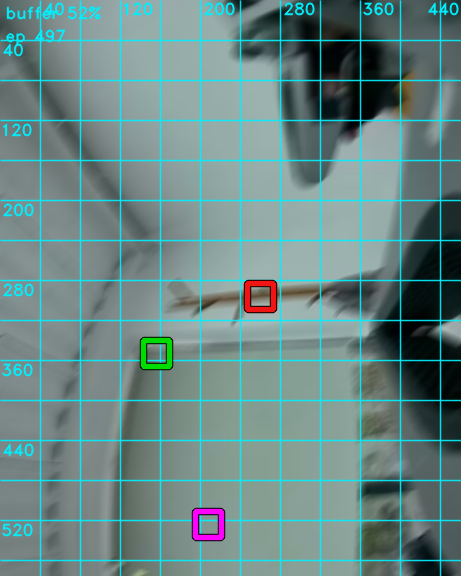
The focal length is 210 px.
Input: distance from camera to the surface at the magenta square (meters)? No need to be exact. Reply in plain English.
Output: The camera is separated from the surface at the magenta square by 0.8 m.
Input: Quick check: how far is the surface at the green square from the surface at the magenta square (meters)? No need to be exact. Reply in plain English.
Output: As the crow flies, the surface at the green square to the surface at the magenta square is 1.3 m.
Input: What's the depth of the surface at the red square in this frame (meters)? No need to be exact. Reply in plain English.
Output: The surface at the red square sits 0.7 m from the camera.
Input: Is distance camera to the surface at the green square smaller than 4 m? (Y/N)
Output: Y
